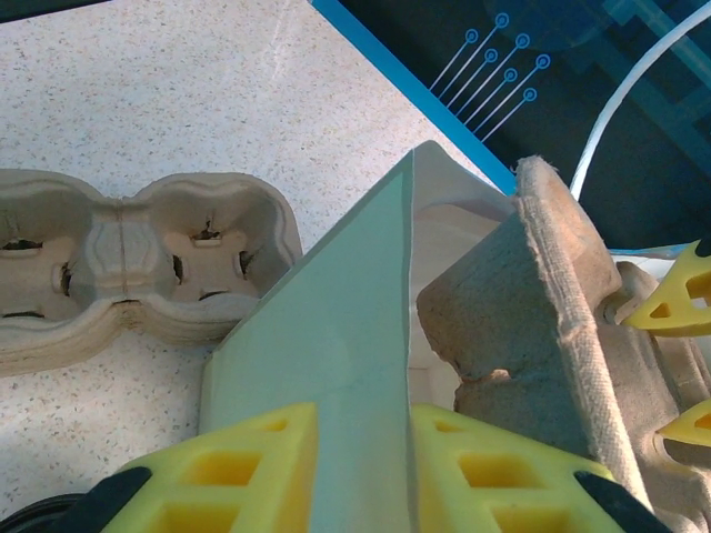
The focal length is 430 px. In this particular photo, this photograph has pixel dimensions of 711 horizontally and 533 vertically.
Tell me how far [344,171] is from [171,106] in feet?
0.61

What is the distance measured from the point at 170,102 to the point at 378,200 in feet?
1.26

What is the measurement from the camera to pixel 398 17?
0.61m

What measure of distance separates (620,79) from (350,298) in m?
0.55

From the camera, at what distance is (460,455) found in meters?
0.07

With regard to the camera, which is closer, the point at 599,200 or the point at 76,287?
the point at 76,287

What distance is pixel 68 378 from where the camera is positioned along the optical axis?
28.5cm

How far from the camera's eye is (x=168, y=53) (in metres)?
0.45

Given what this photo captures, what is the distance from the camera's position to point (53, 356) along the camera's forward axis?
0.22 m

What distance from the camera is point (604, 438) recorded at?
6.4 centimetres

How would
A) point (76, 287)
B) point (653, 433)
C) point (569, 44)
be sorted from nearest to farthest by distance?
point (653, 433)
point (76, 287)
point (569, 44)

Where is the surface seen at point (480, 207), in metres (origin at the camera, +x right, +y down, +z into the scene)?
(0.037, -0.017, 0.128)

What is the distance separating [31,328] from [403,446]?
21.0 cm

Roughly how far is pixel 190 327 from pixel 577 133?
541mm

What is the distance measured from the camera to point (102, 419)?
0.932 ft

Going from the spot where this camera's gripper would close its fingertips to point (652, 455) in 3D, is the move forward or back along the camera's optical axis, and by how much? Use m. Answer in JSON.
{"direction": "forward", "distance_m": 0.035}

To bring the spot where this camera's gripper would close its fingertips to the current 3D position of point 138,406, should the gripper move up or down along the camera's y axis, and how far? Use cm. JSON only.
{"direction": "down", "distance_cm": 6.3}

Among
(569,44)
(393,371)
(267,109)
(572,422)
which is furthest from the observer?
(569,44)

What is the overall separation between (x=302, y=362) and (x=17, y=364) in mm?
181

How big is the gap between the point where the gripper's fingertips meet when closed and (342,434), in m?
0.01

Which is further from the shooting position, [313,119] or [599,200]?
[599,200]

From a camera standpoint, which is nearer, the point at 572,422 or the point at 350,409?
the point at 572,422

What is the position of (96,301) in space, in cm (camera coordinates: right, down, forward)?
(-13.7, 1.9, 22.6)

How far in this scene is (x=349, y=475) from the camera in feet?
0.33

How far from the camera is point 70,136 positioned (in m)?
0.36

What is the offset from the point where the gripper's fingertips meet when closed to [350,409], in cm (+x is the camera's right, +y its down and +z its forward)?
(-0.2, 0.1, 1.2)

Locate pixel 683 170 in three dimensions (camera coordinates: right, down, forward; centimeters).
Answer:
(39.9, -11.6, 52.0)
